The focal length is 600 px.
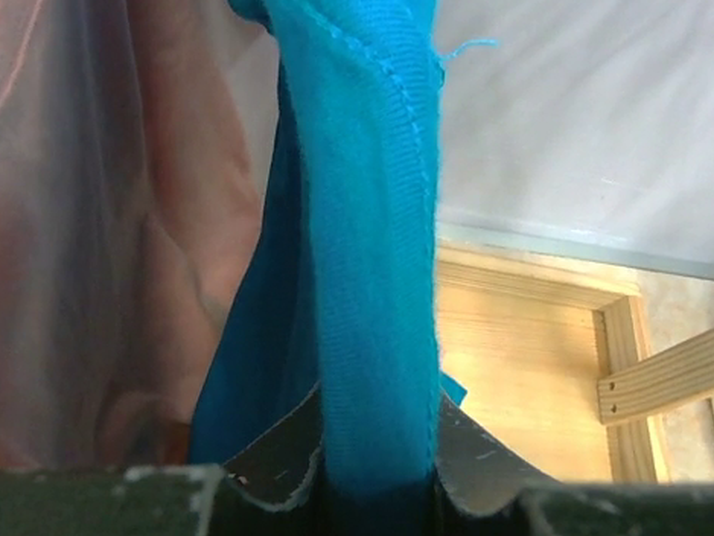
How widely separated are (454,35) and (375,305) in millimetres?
448

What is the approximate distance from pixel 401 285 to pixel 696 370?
47.8cm

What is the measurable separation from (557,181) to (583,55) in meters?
0.160

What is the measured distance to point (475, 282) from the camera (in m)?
0.589

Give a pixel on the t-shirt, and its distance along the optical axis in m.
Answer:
[363,232], 0.073 m

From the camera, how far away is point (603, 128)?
21.79 inches

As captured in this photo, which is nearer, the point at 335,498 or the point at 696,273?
the point at 335,498

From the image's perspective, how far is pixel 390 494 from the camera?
2.68 inches

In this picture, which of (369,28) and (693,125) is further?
(693,125)

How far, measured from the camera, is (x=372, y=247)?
7.3 cm

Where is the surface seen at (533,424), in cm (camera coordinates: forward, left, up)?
(55.5, -16.9, -14.9)

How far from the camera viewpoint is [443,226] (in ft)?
2.193

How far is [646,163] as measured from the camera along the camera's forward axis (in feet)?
1.946

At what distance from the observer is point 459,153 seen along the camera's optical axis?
23.11 inches

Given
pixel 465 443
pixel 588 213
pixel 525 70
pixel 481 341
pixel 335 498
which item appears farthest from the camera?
pixel 588 213

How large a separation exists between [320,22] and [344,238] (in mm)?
25

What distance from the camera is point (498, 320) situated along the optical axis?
60.1 cm

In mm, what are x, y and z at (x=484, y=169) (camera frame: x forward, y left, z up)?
(606, -131, 100)
